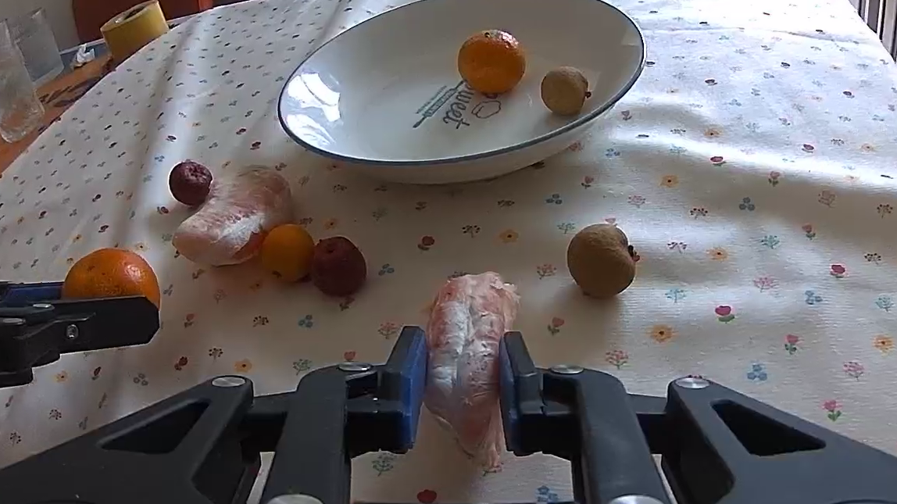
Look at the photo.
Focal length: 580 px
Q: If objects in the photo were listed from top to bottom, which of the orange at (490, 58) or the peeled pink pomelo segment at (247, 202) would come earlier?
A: The orange.
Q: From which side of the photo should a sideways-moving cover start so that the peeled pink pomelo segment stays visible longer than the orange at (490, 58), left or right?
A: Right.
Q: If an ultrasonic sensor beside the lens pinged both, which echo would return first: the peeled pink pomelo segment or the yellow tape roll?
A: The peeled pink pomelo segment.
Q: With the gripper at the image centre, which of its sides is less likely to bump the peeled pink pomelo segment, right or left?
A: Right.
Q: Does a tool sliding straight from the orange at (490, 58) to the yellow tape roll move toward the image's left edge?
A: Yes.
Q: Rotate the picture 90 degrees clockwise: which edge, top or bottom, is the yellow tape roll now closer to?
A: Top.
